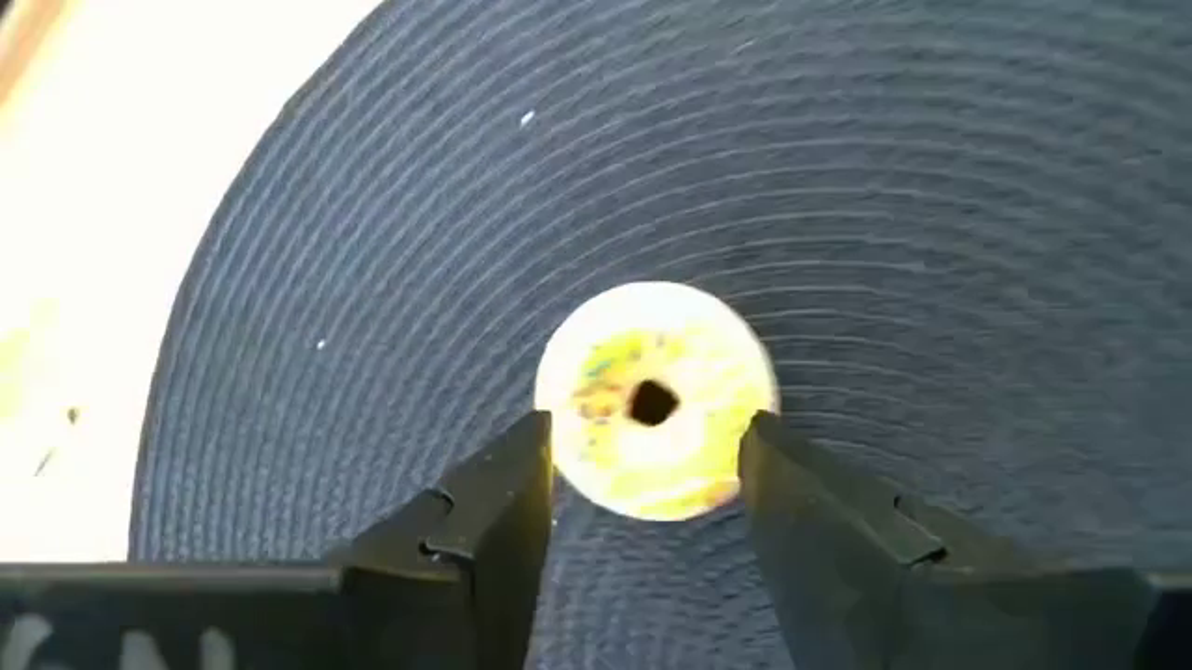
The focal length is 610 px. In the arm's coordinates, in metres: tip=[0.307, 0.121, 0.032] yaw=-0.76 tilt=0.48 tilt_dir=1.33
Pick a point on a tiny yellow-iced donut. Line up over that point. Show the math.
Tiny yellow-iced donut: pixel (656, 384)
Where the gripper would land: (663, 440)
Gap right in the image ≈ -0.002 m
Gap up in the image ≈ 0.011 m
Image right, in the arm's axes = (cos(yaw), sin(yaw)) = (cos(-0.76), sin(-0.76)) = (0.725, -0.689)
Image up, in the arm's axes = (-sin(yaw), cos(yaw)) = (0.689, 0.725)
Move = gap right · image right + gap up · image up = -0.002 · (0.725, -0.689) + 0.011 · (0.689, 0.725) = (0.006, 0.009) m
New position = tip + move = (0.307, 0.121) + (0.006, 0.009) = (0.313, 0.130) m
Distance to move = √(0.006² + 0.009²) = 0.011 m
Lined up before the move (within 0.02 m)? 0.011 < 0.02, so yes
